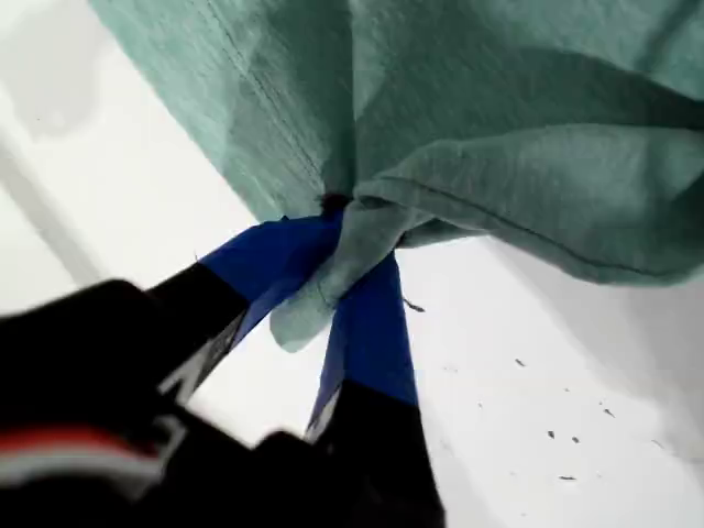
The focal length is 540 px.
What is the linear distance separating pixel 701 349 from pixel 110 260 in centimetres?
25.7

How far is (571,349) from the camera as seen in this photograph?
0.187m

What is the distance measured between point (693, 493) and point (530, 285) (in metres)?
0.108

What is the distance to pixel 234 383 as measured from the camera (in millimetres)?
301

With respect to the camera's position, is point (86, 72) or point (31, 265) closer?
point (86, 72)

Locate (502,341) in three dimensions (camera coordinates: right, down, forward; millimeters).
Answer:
(56, 28, 198)

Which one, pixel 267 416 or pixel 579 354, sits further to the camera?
pixel 267 416

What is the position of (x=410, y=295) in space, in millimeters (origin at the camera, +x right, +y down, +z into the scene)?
(24, 12, 204)

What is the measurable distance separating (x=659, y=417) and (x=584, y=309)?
0.051 m

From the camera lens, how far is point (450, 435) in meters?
0.244

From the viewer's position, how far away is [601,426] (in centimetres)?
20.3

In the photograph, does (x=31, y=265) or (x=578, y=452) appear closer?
(x=578, y=452)

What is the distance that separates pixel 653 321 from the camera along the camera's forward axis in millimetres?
167

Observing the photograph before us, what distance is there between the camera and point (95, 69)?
0.201 meters

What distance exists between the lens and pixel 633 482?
0.704 ft

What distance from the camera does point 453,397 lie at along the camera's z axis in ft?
0.746

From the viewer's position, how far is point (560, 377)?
0.647 ft

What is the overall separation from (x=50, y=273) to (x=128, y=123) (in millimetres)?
149

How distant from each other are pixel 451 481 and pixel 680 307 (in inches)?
5.87

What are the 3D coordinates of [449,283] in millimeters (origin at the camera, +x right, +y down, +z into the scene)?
(36, 7, 192)

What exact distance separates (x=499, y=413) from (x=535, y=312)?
58mm
